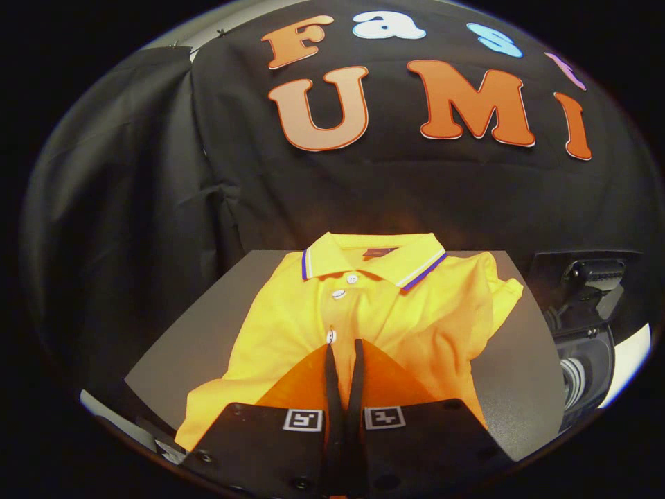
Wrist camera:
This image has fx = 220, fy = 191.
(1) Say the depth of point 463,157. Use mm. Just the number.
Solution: 515
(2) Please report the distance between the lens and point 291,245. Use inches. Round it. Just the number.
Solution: 34
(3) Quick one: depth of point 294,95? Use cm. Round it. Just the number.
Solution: 53
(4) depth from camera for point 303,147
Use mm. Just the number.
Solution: 639
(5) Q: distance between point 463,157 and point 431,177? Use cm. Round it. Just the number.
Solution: 13
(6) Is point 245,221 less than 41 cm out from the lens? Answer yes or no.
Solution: No.
